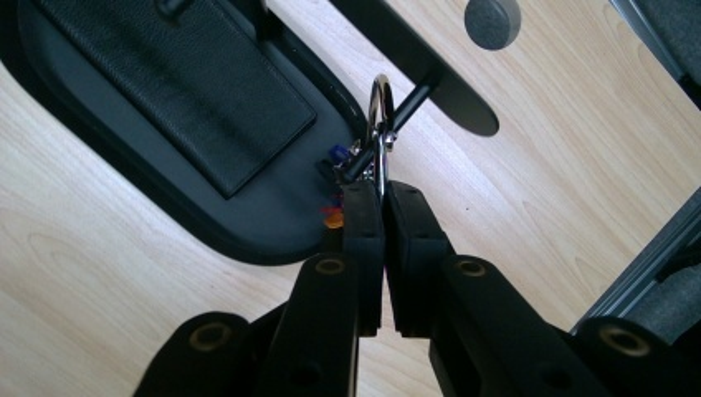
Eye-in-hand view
How far does the camera sit from the black oval tray at <157, 186>? Answer in meters. Roughly is fine.

0.28 m

How far does the camera sit from pixel <554, 262>? Answer in meters. Roughly is fine.

0.33 m

How far does the camera sit from pixel <624, 194>? Answer in meters. Roughly is fine.

0.33 m

How far does the camera sit from pixel <486, 95>? Answer in meters. Roughly is fine.

0.30 m

